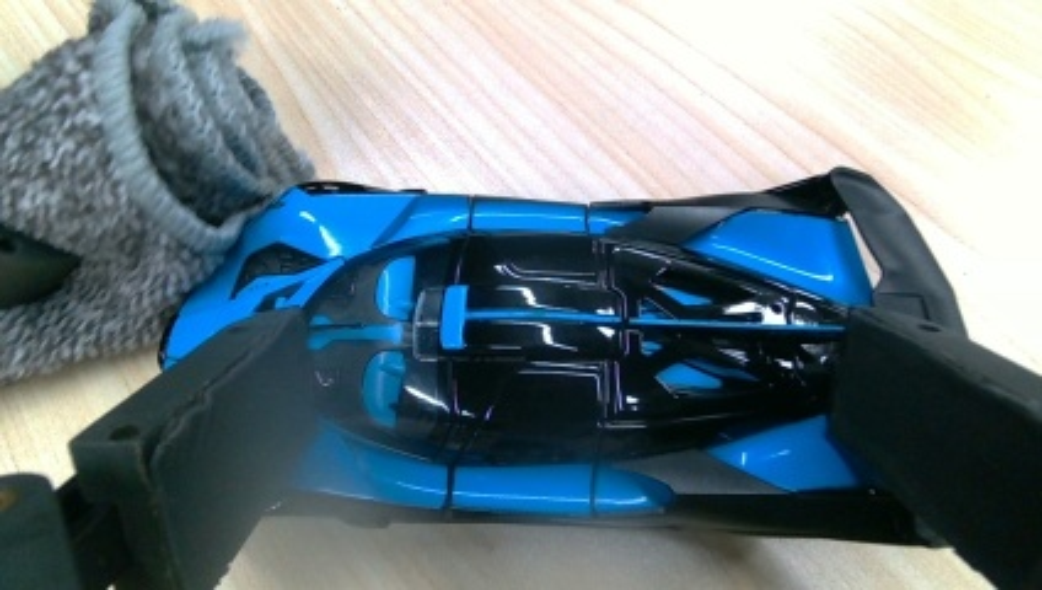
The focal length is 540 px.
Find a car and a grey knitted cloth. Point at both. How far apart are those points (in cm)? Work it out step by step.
Car: at (576, 355), depth: about 8.3 cm
Grey knitted cloth: at (151, 156), depth: about 9.5 cm
Gap in the image plane: about 8.2 cm
Depth gap = 9.5 - 8.3 = 1.2 cm
Distance = sqrt(gap in the image plane^2 + depth gap^2) = sqrt(8.2^2 + 1.2^2) = 8.3 cm
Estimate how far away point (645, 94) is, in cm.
15.8
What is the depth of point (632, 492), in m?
0.089
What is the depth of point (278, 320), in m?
0.079
